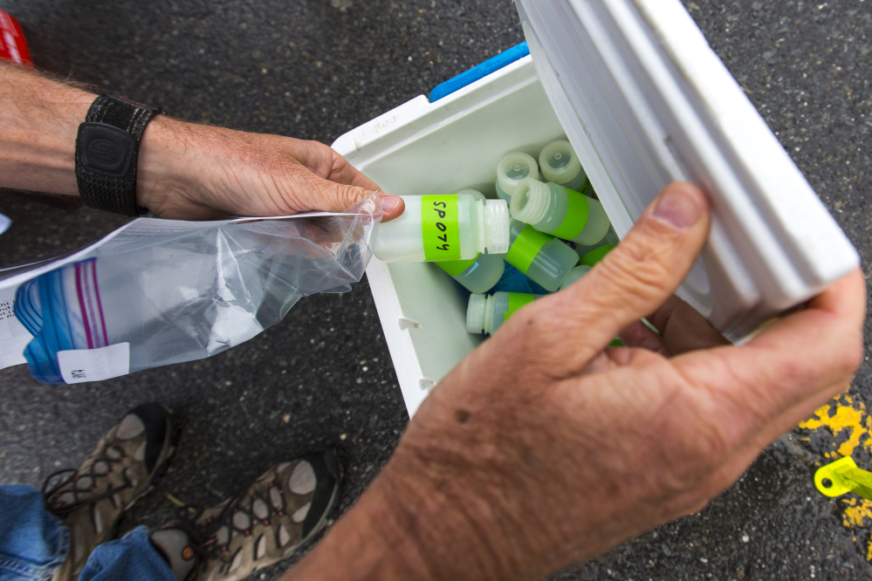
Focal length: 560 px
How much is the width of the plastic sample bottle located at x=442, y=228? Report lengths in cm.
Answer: 4.1 centimeters
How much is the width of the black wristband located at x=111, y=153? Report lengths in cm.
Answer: 4.0 centimeters
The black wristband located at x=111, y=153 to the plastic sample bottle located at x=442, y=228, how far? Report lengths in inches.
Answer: 8.8 inches
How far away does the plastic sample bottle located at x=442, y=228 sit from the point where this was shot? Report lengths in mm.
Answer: 355 millimeters
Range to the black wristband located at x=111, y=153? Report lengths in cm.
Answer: 36.5 centimeters
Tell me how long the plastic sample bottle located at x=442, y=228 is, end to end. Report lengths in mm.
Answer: 85 millimeters
